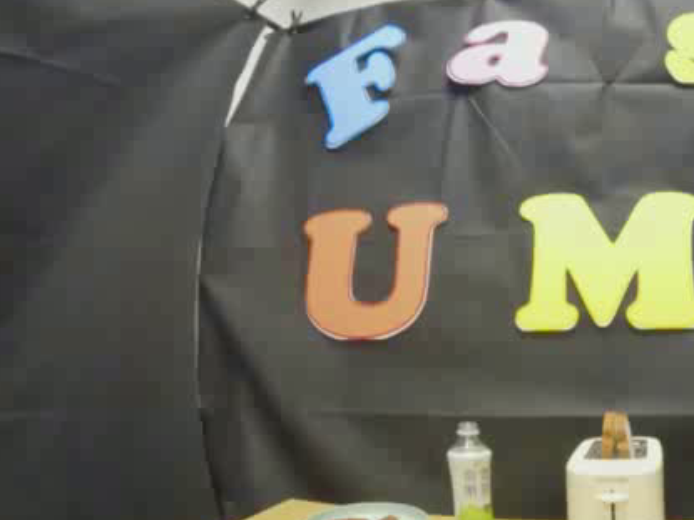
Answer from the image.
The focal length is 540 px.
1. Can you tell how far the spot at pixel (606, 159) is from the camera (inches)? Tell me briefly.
Somewhere near 37.8 inches.
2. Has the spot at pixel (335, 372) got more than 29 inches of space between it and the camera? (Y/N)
Y
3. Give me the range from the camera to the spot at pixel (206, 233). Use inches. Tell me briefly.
The camera is 52.6 inches from the spot at pixel (206, 233).
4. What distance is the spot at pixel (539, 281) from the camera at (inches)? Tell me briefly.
It's about 36.8 inches away.
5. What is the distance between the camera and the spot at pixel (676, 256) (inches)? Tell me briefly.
32.4 inches.
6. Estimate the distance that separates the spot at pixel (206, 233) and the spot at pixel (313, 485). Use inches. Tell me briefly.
The distance is about 28.2 inches.
